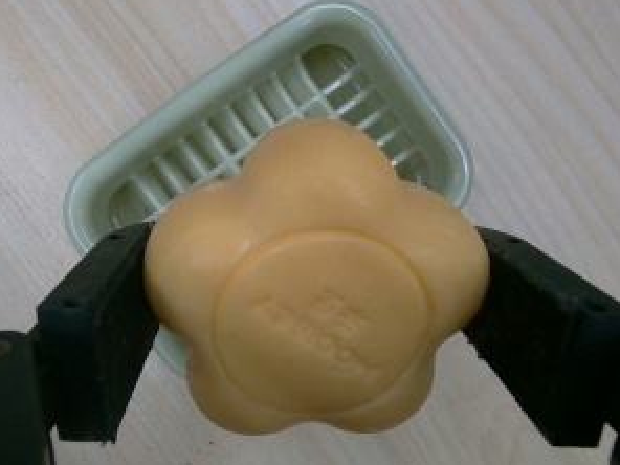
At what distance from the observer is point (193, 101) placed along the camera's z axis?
0.142m

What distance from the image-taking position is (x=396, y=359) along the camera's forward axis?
0.243 ft

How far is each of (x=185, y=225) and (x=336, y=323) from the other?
29 millimetres

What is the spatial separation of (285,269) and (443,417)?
154 millimetres

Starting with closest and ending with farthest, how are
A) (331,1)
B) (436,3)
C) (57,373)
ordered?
1. (57,373)
2. (331,1)
3. (436,3)

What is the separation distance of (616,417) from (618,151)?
167 millimetres

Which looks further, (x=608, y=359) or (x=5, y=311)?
(x=5, y=311)

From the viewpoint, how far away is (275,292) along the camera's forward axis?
7.0 centimetres

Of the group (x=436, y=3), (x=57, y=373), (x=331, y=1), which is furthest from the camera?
(x=436, y=3)

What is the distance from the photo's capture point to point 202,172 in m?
0.158

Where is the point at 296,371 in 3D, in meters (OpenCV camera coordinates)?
(-0.002, 0.022, 0.072)

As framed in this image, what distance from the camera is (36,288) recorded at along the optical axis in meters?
0.165

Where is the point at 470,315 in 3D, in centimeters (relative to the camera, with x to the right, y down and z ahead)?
(2.8, 1.5, 8.5)

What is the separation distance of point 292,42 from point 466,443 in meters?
0.171

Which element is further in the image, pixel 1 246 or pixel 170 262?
pixel 1 246

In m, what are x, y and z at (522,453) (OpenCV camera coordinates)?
(0.088, 0.092, 0.200)

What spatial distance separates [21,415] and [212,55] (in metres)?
0.152

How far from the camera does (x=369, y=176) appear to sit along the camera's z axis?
0.073 m

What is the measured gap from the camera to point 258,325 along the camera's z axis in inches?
2.77

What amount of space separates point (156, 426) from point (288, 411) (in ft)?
0.405

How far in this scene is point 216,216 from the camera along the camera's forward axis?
73 millimetres

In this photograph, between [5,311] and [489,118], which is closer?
[5,311]

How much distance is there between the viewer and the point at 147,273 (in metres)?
0.077
